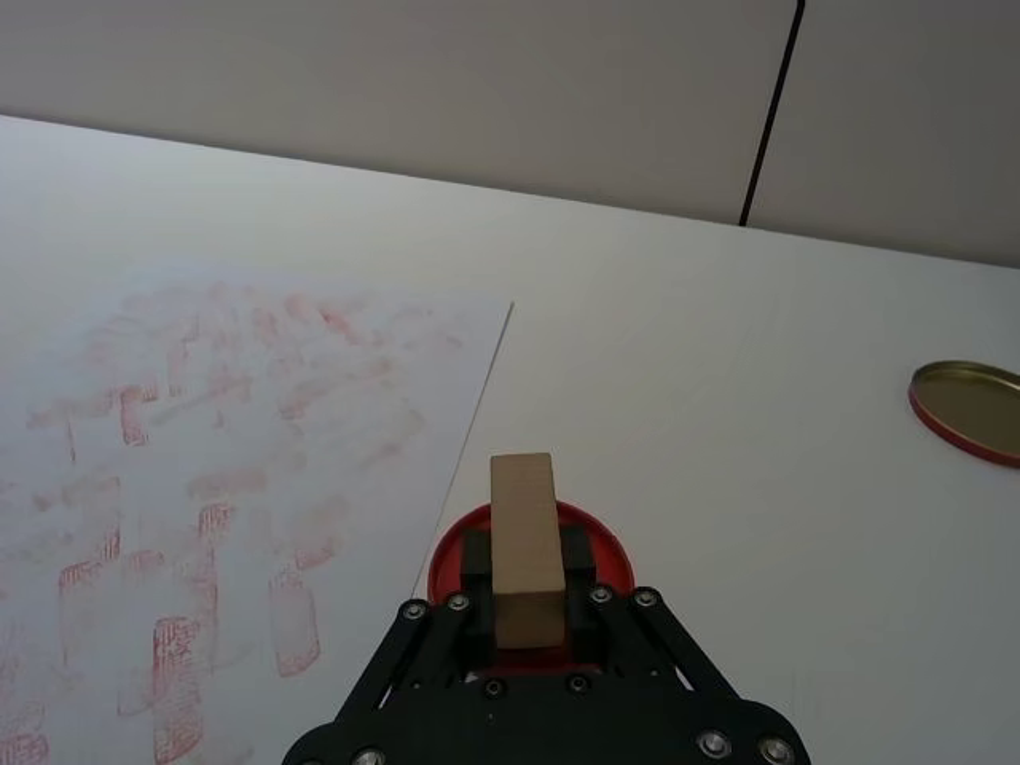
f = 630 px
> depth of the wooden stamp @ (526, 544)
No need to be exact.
I'd say 16cm.
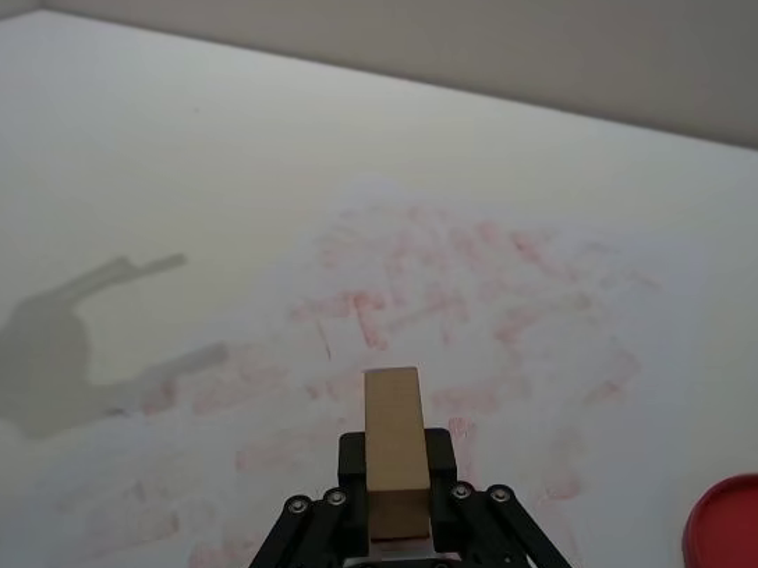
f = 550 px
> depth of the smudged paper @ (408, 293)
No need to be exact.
I'd say 27cm.
